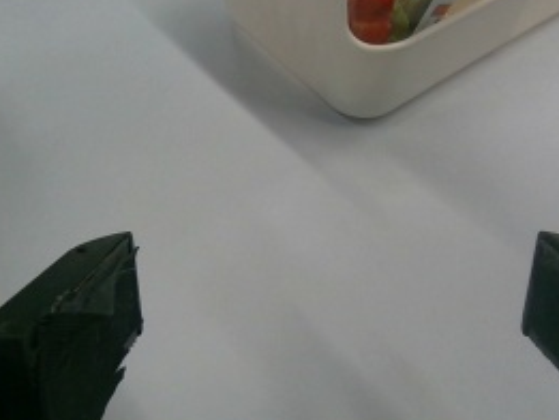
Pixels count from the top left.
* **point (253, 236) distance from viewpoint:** 20.4 cm
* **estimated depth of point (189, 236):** 20.5 cm
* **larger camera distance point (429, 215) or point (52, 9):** point (52, 9)
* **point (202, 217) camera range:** 21.0 cm
